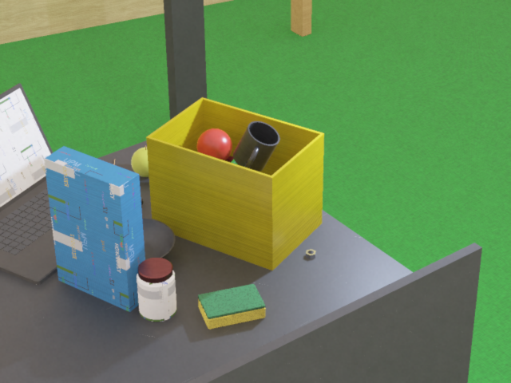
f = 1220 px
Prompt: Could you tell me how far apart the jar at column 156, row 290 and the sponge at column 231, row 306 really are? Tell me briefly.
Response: 0.15 metres or so.

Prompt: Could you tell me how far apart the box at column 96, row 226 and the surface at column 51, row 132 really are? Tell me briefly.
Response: 1.96 metres or so.

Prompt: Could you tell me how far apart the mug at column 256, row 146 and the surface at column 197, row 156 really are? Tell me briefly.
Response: 0.12 metres or so.

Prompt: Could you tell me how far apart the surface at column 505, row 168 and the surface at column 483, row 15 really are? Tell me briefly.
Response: 1.20 metres or so.

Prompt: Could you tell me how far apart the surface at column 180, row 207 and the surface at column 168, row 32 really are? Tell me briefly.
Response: 1.31 metres or so.

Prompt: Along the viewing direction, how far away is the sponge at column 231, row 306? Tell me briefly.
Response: The depth is 2.30 metres.

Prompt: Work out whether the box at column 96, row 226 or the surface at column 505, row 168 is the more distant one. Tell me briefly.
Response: I think the surface at column 505, row 168.

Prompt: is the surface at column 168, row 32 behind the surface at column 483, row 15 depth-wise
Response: No

